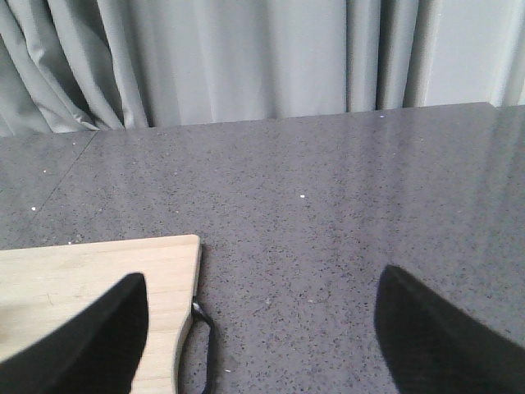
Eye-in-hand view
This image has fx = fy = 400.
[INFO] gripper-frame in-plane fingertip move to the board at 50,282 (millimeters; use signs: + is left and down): +196, +142
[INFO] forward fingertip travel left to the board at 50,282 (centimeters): 22.3
